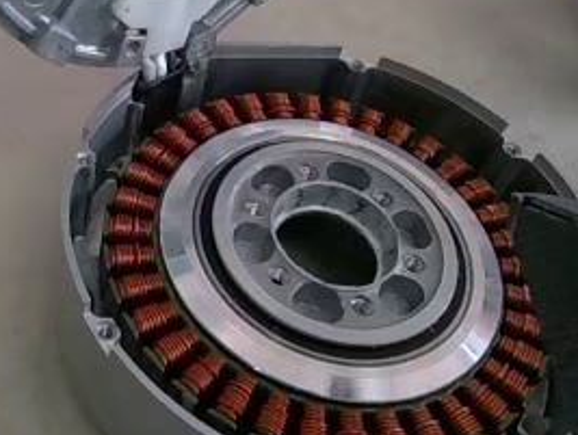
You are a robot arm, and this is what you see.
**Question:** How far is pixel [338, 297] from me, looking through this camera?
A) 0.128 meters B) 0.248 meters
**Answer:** A

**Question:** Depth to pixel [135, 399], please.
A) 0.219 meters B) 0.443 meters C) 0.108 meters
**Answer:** C

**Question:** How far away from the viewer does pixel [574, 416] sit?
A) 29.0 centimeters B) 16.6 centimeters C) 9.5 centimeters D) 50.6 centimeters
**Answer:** C

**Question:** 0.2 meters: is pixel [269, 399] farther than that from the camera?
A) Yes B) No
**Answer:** B

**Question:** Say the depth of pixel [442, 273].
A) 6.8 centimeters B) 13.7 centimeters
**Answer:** B

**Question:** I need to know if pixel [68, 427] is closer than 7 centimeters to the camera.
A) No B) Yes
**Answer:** A

